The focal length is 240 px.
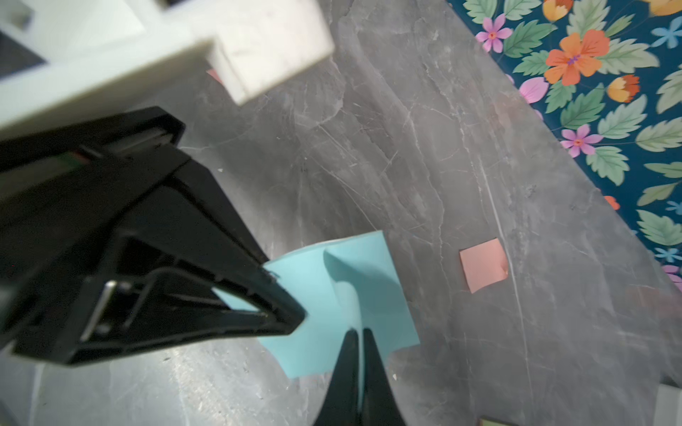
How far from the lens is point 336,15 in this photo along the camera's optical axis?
0.366 m

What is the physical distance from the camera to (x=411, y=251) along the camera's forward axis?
1.008ft

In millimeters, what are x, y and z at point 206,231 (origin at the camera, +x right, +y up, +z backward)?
(-48, -7, -80)

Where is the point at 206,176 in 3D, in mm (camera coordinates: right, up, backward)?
(-57, 12, -95)

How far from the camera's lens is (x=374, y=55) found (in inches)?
14.48

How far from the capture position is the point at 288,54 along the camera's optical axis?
0.058 metres

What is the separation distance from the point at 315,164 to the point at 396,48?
0.773 ft

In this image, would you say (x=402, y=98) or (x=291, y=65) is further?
(x=402, y=98)

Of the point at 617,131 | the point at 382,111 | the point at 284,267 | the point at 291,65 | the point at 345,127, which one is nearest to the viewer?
the point at 291,65

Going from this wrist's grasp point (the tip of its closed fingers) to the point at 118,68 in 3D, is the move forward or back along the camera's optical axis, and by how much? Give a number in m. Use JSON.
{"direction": "back", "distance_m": 0.045}

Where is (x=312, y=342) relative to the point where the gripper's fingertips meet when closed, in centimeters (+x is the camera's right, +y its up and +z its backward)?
(-1.9, -1.2, -2.4)

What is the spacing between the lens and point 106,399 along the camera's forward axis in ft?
0.661

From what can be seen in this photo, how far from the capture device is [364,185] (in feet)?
1.023

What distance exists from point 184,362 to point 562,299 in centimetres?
48.9

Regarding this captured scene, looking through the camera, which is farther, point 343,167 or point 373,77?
point 373,77

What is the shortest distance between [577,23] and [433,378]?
0.510 metres

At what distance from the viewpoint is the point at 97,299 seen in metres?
0.065

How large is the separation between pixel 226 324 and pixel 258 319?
1.2cm

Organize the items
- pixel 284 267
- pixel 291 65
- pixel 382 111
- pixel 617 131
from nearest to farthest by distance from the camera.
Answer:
1. pixel 291 65
2. pixel 284 267
3. pixel 382 111
4. pixel 617 131

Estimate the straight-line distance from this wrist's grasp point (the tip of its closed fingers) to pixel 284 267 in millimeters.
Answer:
40

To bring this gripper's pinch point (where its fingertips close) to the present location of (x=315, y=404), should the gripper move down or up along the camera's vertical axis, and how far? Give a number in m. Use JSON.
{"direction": "down", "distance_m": 0.133}

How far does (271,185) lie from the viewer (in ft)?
0.917

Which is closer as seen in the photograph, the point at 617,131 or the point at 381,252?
the point at 381,252

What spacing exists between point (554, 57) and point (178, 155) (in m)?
0.548

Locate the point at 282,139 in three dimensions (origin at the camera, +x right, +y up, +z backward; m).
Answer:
(-0.084, 0.080, -0.297)

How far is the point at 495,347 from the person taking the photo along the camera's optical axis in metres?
0.307

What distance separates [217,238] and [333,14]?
403 mm
